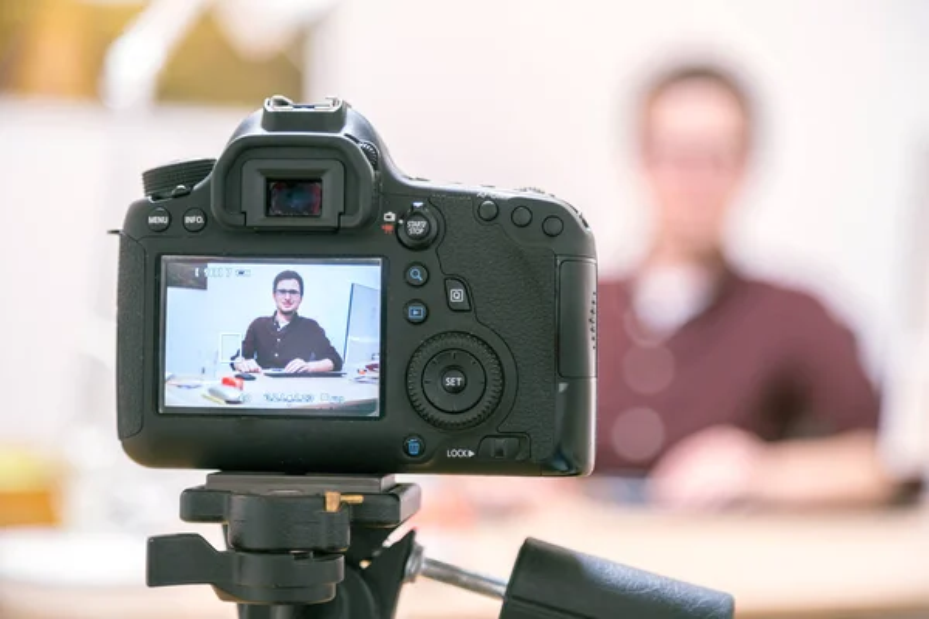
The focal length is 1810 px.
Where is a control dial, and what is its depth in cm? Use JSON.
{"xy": [454, 381], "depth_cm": 54.5}
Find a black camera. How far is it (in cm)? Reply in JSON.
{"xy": [350, 311], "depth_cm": 54.7}
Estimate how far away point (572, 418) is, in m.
0.546
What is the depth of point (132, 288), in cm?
55.4
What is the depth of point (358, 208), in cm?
54.6
